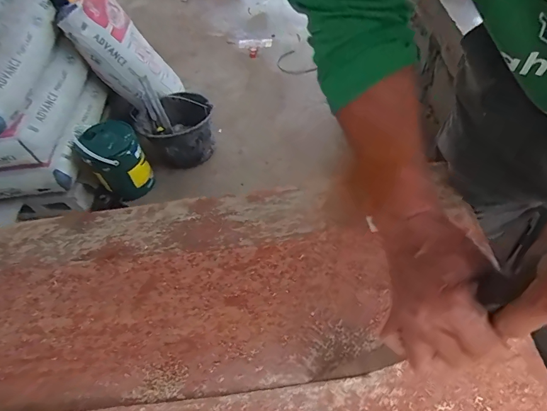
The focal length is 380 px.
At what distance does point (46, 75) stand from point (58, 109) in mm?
99

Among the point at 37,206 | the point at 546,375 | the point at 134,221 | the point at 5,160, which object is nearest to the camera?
the point at 546,375

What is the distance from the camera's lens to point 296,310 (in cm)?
48.0

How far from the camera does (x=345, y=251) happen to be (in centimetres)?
51.8

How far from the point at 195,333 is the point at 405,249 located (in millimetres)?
301

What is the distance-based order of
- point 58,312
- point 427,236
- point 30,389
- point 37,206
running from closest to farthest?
point 427,236 < point 30,389 < point 58,312 < point 37,206

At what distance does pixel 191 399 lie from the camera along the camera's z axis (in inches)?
16.84

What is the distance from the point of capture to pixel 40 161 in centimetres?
118.5

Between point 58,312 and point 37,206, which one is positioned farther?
point 37,206

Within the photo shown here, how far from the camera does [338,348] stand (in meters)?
0.441

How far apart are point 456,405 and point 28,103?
124.2 cm

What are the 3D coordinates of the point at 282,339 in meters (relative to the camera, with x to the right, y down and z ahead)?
(0.013, 0.161, 0.459)

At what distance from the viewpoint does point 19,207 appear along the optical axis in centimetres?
128.7

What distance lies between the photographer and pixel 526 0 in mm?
236

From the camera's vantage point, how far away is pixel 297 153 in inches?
56.96

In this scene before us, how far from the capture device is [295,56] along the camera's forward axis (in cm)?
186.1

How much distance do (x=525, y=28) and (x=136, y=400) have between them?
0.512 meters

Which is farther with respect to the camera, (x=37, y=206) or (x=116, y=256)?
(x=37, y=206)

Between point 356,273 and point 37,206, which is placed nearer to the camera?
point 356,273

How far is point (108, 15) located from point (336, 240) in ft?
3.915

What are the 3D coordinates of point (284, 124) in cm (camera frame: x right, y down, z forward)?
(5.2, -33.1, 157.6)

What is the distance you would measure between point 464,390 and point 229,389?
0.257 metres

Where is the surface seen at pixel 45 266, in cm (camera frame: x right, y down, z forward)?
(-32.7, 8.9, 59.0)
